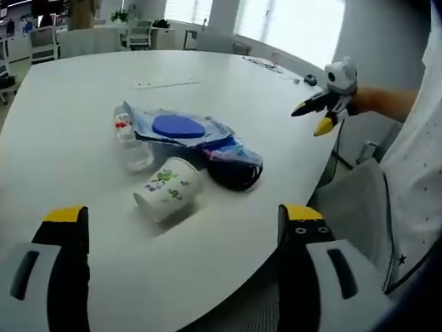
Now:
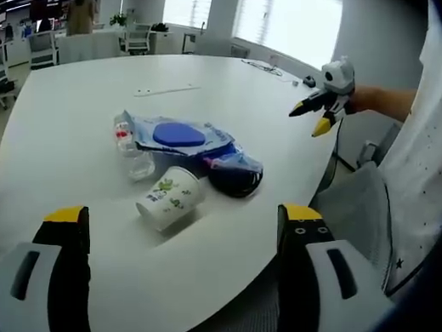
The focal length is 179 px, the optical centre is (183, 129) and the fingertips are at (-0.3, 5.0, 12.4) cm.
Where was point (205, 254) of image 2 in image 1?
[203, 246]
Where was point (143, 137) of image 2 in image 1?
[142, 127]
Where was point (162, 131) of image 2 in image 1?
[162, 123]
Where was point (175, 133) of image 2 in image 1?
[175, 125]
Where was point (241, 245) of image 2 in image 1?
[240, 239]
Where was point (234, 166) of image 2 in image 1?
[233, 158]
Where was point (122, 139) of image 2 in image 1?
[121, 129]
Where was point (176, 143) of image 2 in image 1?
[175, 134]
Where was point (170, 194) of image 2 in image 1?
[168, 184]
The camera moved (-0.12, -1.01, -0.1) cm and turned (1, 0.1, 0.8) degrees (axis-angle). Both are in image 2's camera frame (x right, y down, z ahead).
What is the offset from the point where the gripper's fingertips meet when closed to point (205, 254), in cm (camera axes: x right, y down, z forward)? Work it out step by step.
Match in image 1: (203, 246)
Lens distortion: too large to triangulate
Depth ≈ 20.7 cm
Right of the camera ≈ 3.1 cm
Down from the camera ≈ 17.6 cm
Offset = (right, down, depth) - fingertips = (3.1, 17.6, 20.7) - (-0.3, 5.0, 12.4) = (3.4, 12.6, 8.3) cm
Would closing now pinch that exact spot? no
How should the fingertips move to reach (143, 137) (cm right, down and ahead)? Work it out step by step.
Match in image 1: (142, 127)
Lens distortion: small
With the camera's turn undone = (142, 127) rotated by (-1, -0.1, -0.8) degrees = (142, 131)
Shift in y = 131 - 137 = -6 px, too small to triangulate
Depth ≈ 30.0 cm
Right of the camera = (x - centre x) · depth / focal length = (143 - 183) · 30.0 / 179 = -6.7 cm
Down from the camera = (y - centre y) · depth / focal length = (137 - 129) · 30.0 / 179 = 1.3 cm
Offset = (right, down, depth) - fingertips = (-6.7, 1.3, 30.0) - (-0.3, 5.0, 12.4) = (-6.4, -3.7, 17.6) cm
Would closing now pinch that exact spot? no
